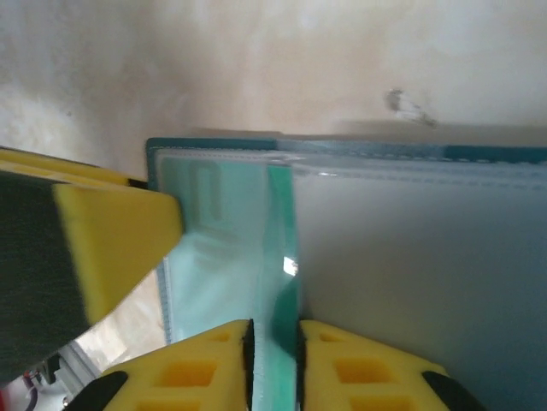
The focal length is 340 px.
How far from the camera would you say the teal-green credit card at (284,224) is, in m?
0.086
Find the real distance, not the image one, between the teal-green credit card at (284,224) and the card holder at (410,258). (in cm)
3.2
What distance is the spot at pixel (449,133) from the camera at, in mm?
66
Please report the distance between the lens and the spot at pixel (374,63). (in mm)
72
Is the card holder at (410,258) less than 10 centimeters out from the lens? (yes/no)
yes
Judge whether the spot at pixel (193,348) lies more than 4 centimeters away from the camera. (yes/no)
yes
